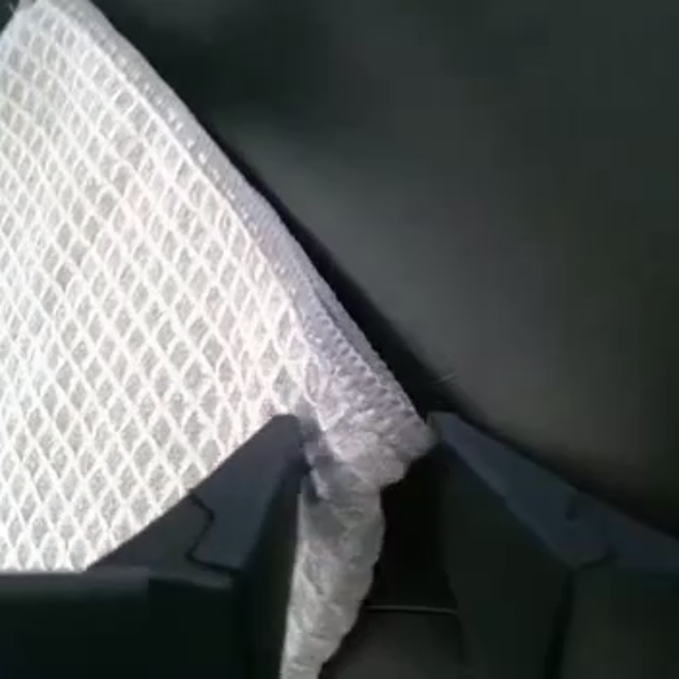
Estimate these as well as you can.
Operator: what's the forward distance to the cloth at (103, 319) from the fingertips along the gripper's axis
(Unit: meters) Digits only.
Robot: 0.045
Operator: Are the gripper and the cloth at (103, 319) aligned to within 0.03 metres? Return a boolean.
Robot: False
